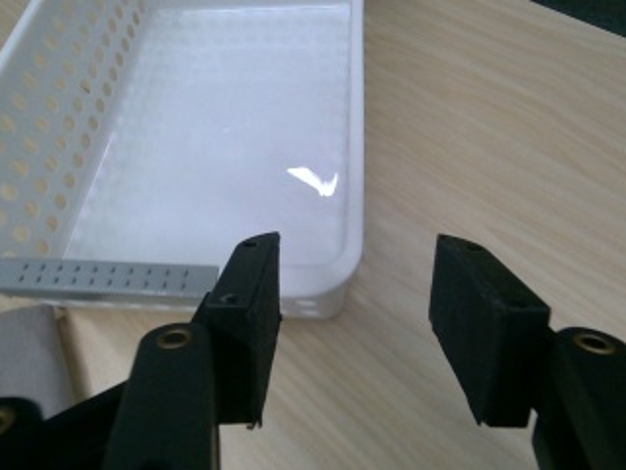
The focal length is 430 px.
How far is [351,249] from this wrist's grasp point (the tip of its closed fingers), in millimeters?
27

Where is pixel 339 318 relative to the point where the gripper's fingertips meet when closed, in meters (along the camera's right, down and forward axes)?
(0.004, 0.034, 0.092)

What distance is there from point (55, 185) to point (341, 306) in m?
0.168

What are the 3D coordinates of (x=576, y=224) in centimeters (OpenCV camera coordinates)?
(13.7, -0.6, 21.9)

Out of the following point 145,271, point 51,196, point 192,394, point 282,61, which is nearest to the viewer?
point 192,394

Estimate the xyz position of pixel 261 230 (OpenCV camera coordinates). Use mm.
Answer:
(-28, -3, 231)

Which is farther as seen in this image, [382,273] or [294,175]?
[294,175]

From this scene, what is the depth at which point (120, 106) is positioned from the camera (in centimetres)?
28.4

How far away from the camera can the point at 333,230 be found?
227mm

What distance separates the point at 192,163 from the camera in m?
0.256

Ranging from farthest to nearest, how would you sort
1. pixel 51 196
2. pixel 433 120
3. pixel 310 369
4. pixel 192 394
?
pixel 433 120 → pixel 51 196 → pixel 310 369 → pixel 192 394

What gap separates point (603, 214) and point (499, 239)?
5.7 centimetres

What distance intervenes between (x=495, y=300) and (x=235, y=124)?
22.7cm

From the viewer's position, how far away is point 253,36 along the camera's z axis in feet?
1.007

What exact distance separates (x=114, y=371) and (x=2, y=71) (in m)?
0.151

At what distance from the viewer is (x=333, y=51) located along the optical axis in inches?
11.51

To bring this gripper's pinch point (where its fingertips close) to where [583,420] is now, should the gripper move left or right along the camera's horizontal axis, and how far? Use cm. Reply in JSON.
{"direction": "right", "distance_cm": 2.7}

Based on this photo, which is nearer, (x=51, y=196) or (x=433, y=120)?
(x=51, y=196)

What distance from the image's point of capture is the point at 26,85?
0.695 feet

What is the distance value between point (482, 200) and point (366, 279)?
0.078 meters

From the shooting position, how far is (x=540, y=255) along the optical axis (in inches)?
8.36

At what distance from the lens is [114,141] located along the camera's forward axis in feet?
0.888

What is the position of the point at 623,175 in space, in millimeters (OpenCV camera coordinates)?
(170, -33, 231)

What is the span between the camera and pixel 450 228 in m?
0.223

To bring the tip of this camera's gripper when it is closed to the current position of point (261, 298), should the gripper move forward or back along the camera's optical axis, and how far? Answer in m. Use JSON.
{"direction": "back", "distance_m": 0.033}

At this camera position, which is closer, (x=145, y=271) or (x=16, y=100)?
(x=145, y=271)

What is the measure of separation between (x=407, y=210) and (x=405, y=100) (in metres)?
0.081
